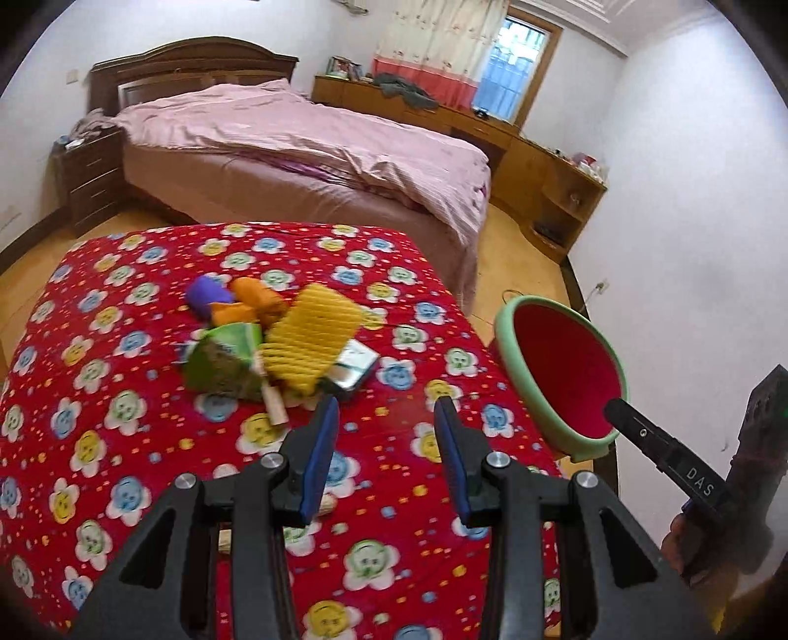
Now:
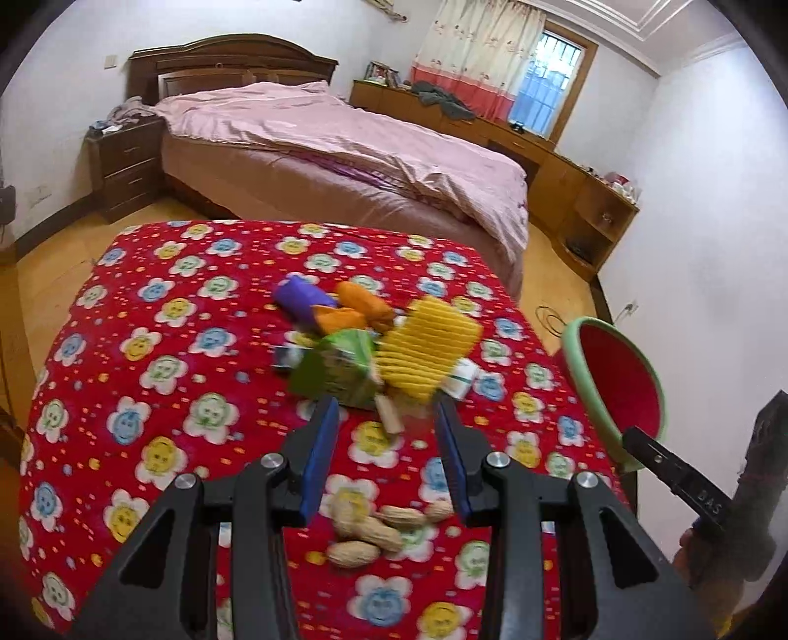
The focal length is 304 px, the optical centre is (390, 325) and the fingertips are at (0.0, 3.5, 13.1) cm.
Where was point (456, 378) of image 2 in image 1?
[345, 367]
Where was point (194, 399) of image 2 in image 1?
[113, 396]
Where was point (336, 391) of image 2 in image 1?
[224, 384]
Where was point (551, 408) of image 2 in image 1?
[473, 396]
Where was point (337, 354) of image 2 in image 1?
[217, 348]
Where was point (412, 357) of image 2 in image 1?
[297, 347]
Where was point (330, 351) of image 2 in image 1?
[211, 346]
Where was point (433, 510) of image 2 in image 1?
[321, 504]
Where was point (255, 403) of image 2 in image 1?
[160, 398]
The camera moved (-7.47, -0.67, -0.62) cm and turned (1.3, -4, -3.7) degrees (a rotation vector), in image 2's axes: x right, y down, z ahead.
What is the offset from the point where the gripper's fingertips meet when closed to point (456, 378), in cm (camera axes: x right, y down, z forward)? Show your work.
Same point in image 1: (345, 367)
Lens distortion: small
Corrected for the turn = (345, 367) rotated by (-1.3, 4, 3.7) degrees = (364, 371)
Parallax in x = 364 - 456 = -92 px
Pixels from centre = 364 - 390 = -26 px
Depth = (focal length * move right - pixels from centre * move ahead) / parallax = (304 * (-7.47) - (-26) * (-0.62)) / (-92) = (-2270.88 - 16.12) / (-92) = -2287 / (-92) = 24.9 cm
Right of the camera ≈ 5.6 cm
Down from the camera ≈ 4.5 cm
Offset = (right, down, depth) - fingertips = (5.6, 4.5, 24.9) - (0.0, 3.5, 13.1) = (5.6, 1.0, 11.8) cm
Would the fingertips close on that exact spot? no
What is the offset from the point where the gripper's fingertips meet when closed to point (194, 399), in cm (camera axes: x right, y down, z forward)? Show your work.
Same point in image 1: (113, 396)
Lens distortion: too large to triangulate
Depth ≈ 18.7 cm
Right of the camera ≈ -14.6 cm
Down from the camera ≈ 5.5 cm
Offset = (right, down, depth) - fingertips = (-14.6, 5.5, 18.7) - (0.0, 3.5, 13.1) = (-14.6, 2.0, 5.6) cm
Would the fingertips close on that exact spot? no
